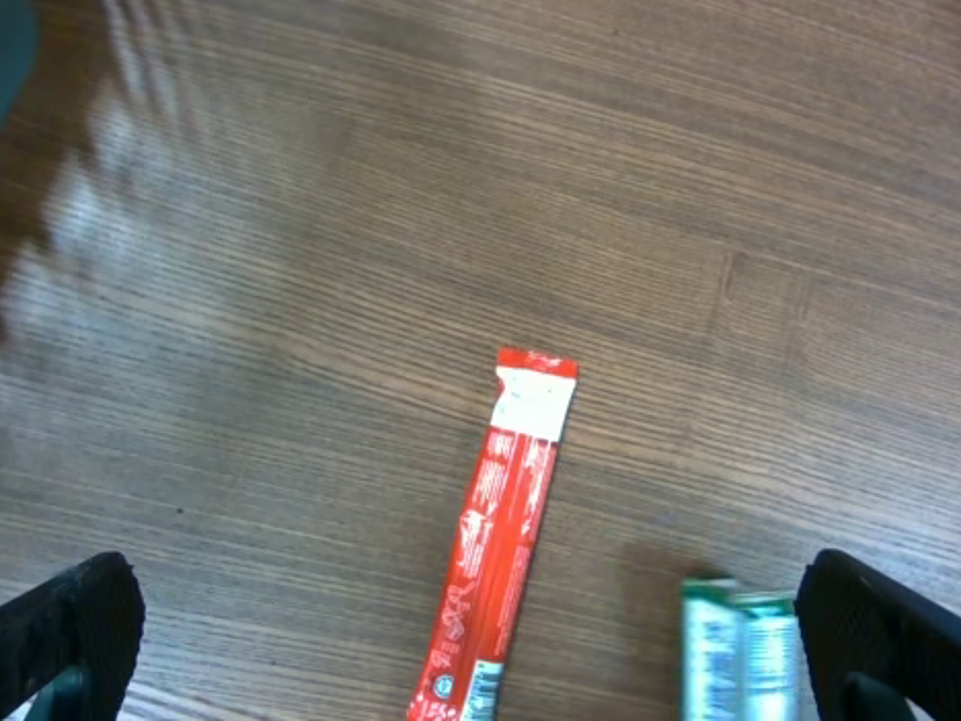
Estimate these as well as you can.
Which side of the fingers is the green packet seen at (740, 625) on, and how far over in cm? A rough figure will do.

right 9

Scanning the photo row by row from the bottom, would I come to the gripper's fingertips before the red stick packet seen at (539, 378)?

yes

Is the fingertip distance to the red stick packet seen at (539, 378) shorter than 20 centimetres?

yes

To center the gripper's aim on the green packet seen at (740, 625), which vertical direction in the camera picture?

down

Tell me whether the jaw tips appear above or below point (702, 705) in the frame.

above

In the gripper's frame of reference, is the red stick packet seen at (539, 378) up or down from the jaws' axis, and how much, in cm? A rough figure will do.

down 5

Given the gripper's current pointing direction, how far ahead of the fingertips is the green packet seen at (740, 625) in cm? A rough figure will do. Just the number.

10

